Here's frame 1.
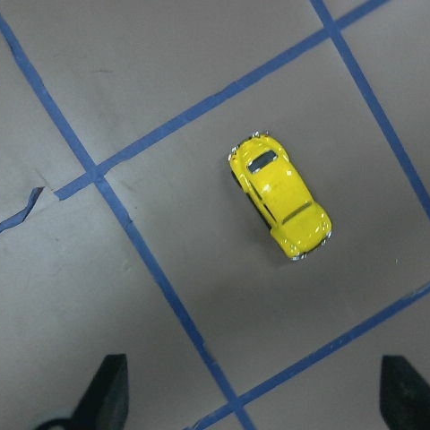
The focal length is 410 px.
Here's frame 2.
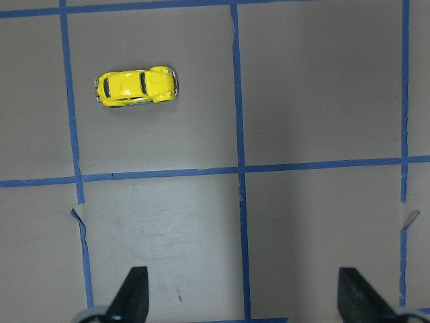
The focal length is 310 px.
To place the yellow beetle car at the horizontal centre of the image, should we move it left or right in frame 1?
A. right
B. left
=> B
